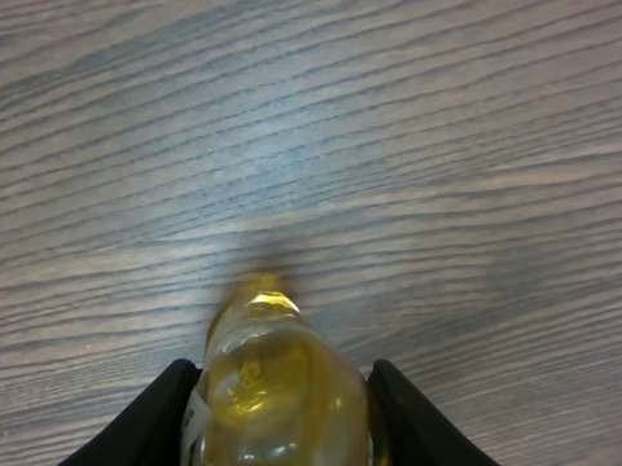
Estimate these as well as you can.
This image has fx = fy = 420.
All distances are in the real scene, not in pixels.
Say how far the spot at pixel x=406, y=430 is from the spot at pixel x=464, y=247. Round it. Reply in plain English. They're about 18 cm apart.
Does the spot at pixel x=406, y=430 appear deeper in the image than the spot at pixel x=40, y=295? No
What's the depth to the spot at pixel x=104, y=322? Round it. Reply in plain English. 21 cm.
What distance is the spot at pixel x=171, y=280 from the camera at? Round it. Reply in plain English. Estimated at 21 cm.
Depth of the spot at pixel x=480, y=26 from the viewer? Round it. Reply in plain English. It's about 23 cm away.
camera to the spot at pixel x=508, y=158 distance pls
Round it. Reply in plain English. Looks like 23 cm.
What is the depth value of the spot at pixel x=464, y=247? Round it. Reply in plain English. It's roughly 23 cm from the lens.
